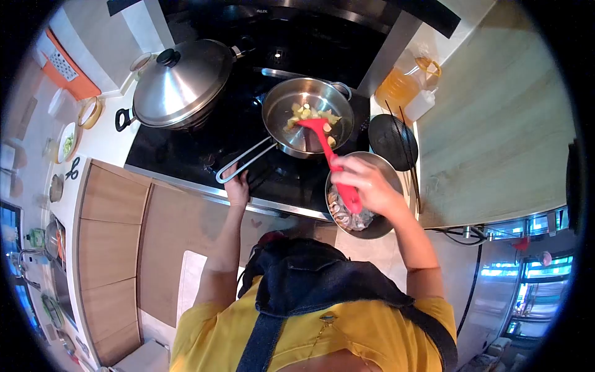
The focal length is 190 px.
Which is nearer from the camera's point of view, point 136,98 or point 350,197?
point 350,197

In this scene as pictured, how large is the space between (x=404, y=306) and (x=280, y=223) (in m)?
1.12

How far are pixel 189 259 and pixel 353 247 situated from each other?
1.24 meters

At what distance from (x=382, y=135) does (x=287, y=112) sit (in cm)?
38.9

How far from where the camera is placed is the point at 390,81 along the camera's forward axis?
55.4 cm

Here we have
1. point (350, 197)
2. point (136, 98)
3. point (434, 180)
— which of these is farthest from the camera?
point (434, 180)

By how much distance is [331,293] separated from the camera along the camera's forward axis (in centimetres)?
23.1

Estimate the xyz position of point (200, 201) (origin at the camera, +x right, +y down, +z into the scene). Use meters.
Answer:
(-0.707, 0.113, 1.367)

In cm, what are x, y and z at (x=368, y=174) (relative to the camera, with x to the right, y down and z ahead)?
(12.2, -2.1, 28.3)

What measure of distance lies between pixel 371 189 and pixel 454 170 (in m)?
0.37

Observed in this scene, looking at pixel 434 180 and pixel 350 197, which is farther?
pixel 434 180

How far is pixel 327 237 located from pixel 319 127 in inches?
40.39

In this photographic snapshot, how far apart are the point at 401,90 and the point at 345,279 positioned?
0.66 m

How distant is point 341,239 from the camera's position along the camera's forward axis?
131.6 cm

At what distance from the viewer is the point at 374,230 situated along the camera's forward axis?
0.51m

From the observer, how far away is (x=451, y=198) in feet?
1.30

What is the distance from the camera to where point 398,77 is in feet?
1.69

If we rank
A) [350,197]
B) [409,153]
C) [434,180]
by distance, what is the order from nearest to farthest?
[350,197], [434,180], [409,153]

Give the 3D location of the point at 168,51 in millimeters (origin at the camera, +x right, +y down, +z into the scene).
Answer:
(-326, -361, 329)

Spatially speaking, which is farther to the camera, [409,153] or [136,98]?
[409,153]

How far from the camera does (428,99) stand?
17.92 inches

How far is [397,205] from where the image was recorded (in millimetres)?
286

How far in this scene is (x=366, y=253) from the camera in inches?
52.53
